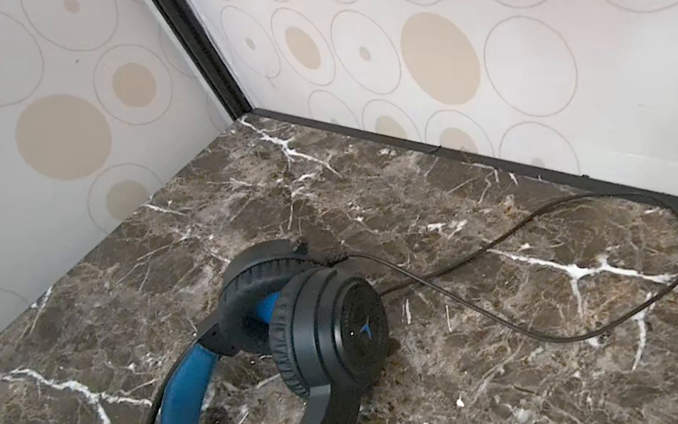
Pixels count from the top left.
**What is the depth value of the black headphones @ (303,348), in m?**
0.372 m from the camera.

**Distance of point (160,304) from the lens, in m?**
It's roughly 0.622 m from the lens.

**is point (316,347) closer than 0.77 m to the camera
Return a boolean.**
True

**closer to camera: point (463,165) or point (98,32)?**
The closer one is point (463,165).

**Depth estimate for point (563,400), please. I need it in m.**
About 0.340 m.

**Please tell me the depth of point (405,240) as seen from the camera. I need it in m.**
0.522 m from the camera.

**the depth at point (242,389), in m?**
0.488 m from the camera.

